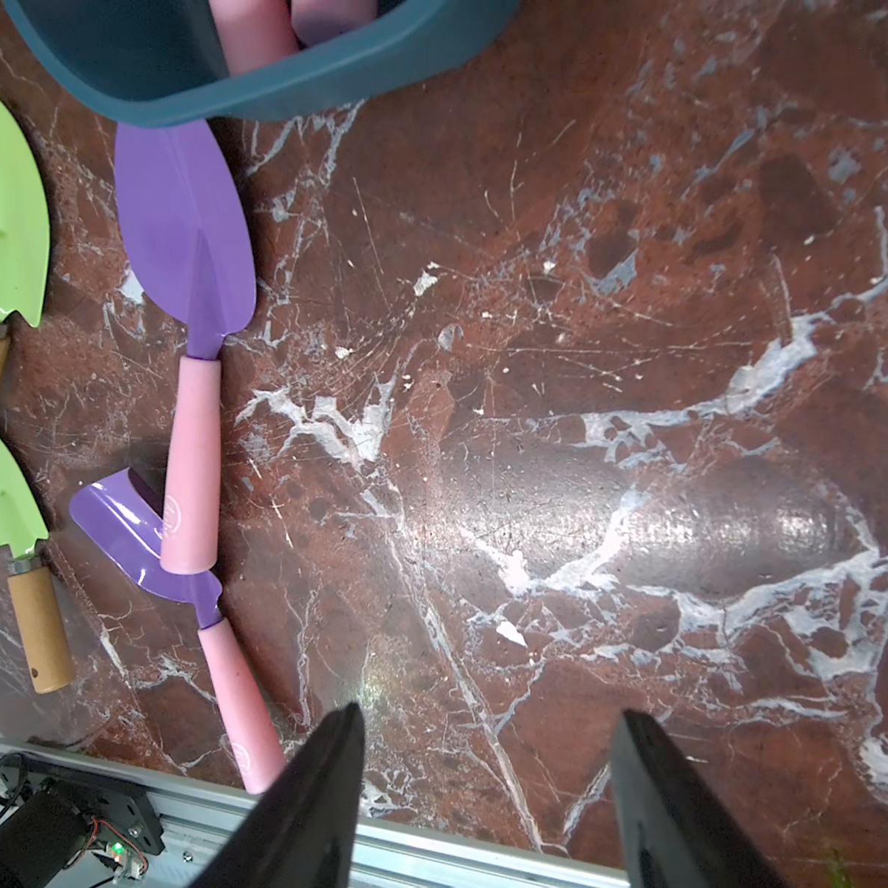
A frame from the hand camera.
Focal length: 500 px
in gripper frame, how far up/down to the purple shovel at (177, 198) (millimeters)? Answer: Move the gripper 81 millimeters up.
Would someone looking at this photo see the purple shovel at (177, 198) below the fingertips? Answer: No.
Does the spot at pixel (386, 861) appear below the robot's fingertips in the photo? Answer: Yes.
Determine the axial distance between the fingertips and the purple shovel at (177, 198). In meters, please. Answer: Approximately 0.173 meters.
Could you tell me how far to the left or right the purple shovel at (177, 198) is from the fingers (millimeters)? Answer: About 135 millimeters to the left.
